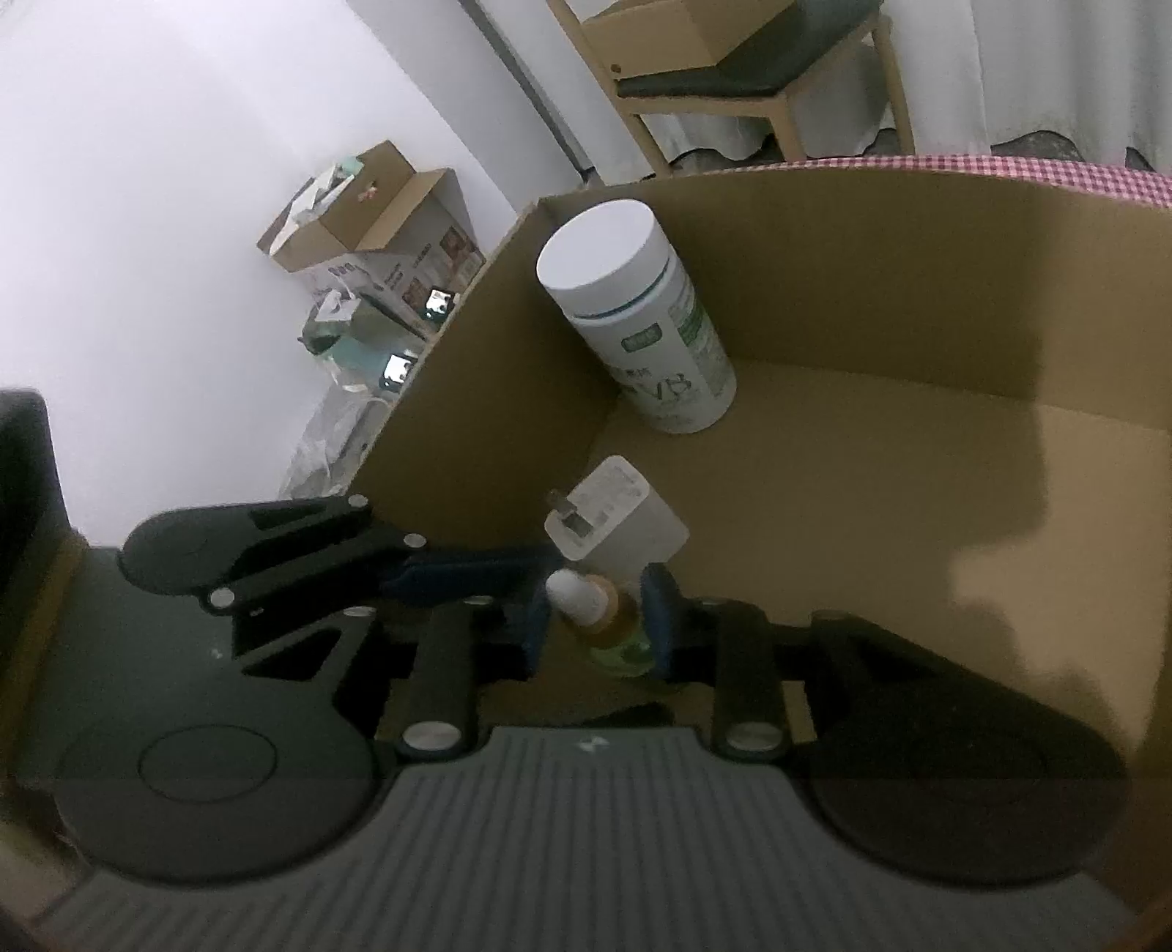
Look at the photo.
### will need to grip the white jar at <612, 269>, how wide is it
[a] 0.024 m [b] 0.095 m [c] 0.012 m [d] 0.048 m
d

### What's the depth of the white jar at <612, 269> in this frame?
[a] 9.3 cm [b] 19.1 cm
b

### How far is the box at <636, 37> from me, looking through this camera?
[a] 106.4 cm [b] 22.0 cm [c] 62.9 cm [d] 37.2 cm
c

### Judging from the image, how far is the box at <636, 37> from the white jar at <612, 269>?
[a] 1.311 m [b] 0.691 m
b

